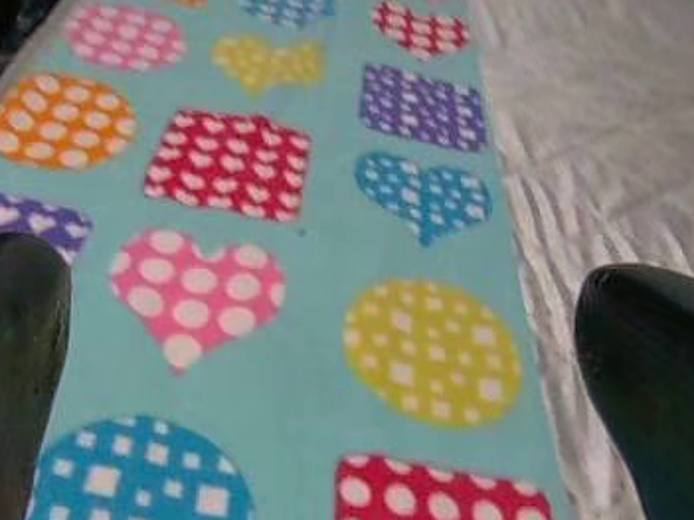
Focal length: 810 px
(1) Depth estimate for the spot at pixel [534, 491], please.
Solution: It's 50.9 cm away.
(2) Looking at this photo, what's the depth of the spot at pixel [26, 198]?
Solution: The camera is 58.2 cm from the spot at pixel [26, 198].
(3) Which of the spot at pixel [635, 410] and the spot at pixel [240, 216] is the camera farther from?
Solution: The spot at pixel [240, 216] is the more distant one.
(4) Distance of the spot at pixel [176, 50] from camera < 62 cm? Write 1 for yes and 0 for no.
Solution: 0
(5) Say whether the spot at pixel [46, 141] is located less than 100 cm from the camera that shot this. Write 1 for yes and 0 for no.
Solution: 1
